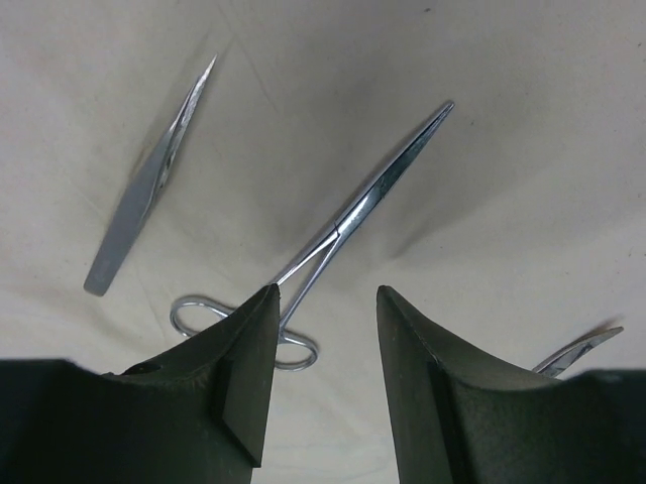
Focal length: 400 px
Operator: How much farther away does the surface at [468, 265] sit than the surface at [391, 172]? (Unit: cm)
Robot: 2.6
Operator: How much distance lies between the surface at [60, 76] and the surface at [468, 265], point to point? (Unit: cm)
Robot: 15.1
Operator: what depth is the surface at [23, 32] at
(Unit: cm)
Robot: 10.7
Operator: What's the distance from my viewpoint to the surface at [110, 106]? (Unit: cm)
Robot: 12.0
